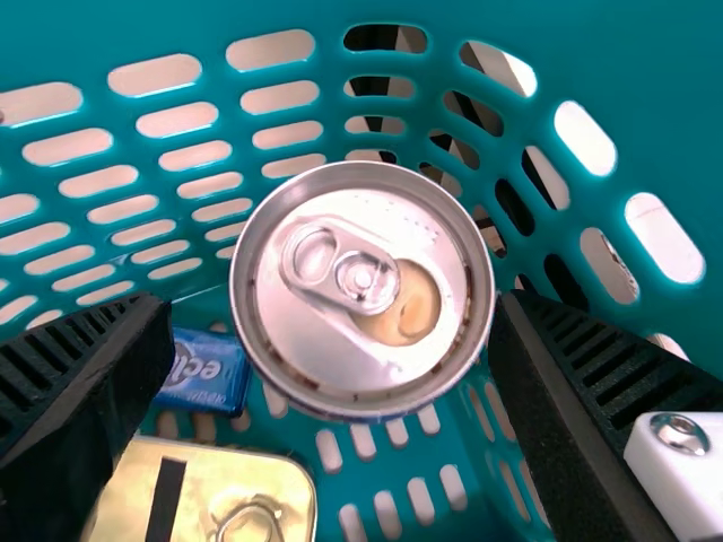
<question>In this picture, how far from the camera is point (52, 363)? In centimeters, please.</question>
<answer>8.5 centimeters.</answer>
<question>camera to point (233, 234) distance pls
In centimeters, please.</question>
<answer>It's about 21.2 centimeters away.</answer>
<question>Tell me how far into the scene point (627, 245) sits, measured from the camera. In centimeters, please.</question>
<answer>It's roughly 10.5 centimeters from the lens.</answer>
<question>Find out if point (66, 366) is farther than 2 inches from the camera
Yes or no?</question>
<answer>yes</answer>
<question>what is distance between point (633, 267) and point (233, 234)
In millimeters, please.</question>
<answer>roughly 167 millimeters</answer>
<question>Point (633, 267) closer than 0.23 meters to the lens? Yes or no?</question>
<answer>yes</answer>
